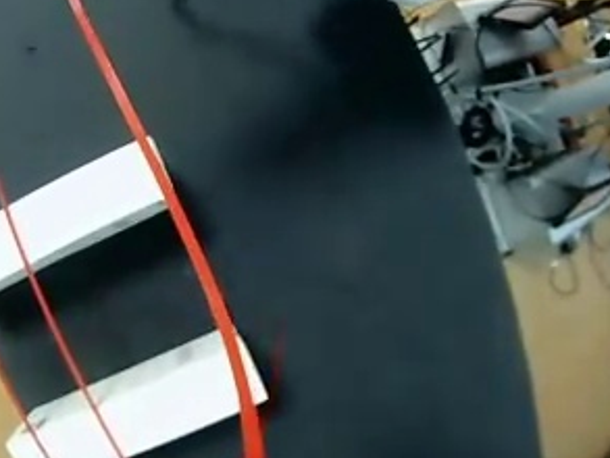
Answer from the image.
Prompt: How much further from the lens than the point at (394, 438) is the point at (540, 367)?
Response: 1024 millimetres.

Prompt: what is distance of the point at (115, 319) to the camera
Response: 477 millimetres.

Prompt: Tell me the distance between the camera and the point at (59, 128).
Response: 467 millimetres.

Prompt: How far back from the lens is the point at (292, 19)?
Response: 549 millimetres.

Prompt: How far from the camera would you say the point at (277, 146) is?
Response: 537 millimetres.

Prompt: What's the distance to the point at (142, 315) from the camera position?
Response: 486 millimetres.

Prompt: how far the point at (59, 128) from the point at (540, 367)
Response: 1837 millimetres.

